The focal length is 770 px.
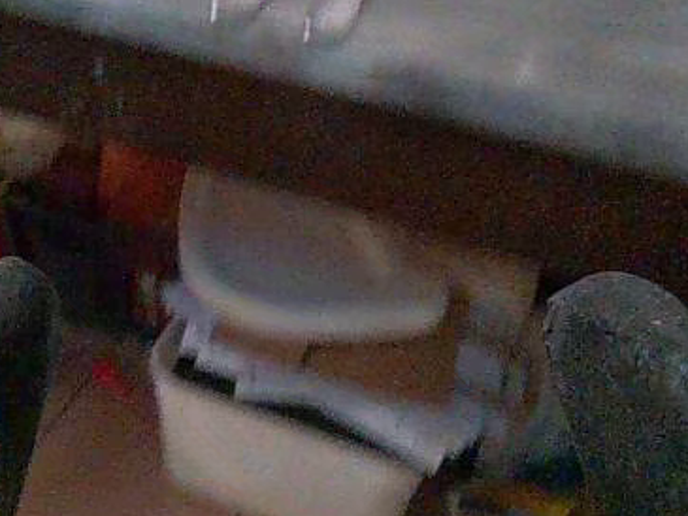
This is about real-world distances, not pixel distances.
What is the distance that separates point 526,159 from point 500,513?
2.144 feet

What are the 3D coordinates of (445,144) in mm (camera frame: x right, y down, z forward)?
(41, -47, 321)

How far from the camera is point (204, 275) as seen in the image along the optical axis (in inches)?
30.04

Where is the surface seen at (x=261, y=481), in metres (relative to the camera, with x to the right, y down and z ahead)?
(-0.096, 0.257, 0.872)

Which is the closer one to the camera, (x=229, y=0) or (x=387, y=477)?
(x=229, y=0)

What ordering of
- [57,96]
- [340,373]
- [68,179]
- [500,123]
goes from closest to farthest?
[500,123] < [57,96] < [340,373] < [68,179]

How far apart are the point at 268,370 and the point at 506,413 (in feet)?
0.830

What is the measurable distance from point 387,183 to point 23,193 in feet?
2.654

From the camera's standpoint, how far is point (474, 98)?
30.2cm

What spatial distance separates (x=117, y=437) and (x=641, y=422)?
0.962 metres

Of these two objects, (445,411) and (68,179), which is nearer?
(445,411)

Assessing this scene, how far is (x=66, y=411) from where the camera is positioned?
976 mm

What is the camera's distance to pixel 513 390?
2.710 feet

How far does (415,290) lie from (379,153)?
18.73 inches

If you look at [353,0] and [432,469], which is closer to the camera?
[353,0]

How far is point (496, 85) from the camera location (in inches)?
11.59

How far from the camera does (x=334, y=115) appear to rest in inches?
12.97

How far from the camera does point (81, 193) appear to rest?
1015 mm

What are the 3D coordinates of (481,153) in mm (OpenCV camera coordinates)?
(55, -43, 319)

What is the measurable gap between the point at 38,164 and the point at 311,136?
2.618ft

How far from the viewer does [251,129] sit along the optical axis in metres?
0.347

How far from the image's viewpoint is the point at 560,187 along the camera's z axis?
317mm

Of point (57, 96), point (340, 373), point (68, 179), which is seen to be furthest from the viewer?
point (68, 179)
